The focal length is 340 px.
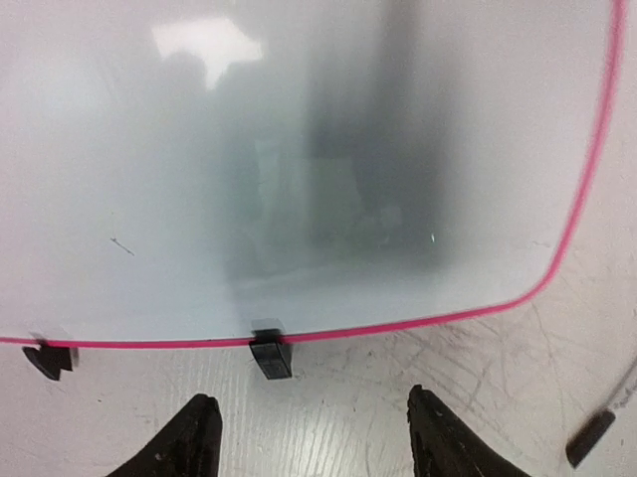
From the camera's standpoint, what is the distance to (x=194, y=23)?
7.2 cm

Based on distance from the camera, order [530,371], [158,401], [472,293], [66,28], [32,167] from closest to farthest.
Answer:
1. [66,28]
2. [32,167]
3. [472,293]
4. [530,371]
5. [158,401]

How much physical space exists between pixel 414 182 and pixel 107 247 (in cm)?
11.8

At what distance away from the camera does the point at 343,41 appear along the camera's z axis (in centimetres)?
7.7

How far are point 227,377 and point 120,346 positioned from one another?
0.217ft

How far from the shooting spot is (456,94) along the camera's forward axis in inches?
3.36

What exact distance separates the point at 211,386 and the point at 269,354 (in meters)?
0.06

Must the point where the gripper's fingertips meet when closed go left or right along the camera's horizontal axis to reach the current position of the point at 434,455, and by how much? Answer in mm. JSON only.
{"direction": "right", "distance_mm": 31}

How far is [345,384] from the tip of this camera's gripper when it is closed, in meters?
0.09

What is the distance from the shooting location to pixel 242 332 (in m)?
0.16

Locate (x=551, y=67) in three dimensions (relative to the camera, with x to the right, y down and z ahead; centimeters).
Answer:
(7.2, -5.2, 7.6)

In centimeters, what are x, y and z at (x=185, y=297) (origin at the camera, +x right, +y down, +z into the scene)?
(-5.5, 2.5, 14.1)

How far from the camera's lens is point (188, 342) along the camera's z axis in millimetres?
167

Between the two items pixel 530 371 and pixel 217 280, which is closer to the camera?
pixel 217 280

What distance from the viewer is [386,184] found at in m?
0.11

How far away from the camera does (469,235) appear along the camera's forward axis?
0.12 metres

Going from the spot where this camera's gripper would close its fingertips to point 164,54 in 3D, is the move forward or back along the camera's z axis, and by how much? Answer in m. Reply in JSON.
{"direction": "back", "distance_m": 0.017}

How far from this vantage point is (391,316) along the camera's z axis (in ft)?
0.49

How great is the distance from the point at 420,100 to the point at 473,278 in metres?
0.08

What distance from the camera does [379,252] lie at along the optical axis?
0.411 feet

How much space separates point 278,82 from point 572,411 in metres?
0.24

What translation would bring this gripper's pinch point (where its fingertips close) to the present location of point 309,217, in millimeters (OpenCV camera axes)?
(-3, -59, 20)

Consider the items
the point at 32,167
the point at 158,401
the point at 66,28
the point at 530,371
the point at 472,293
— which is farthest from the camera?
the point at 158,401

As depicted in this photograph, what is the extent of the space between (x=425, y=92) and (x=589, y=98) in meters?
0.06

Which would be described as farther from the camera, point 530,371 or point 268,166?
point 530,371

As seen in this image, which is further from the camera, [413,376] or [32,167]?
[413,376]

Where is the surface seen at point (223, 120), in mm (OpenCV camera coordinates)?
(-25, -33, 91)
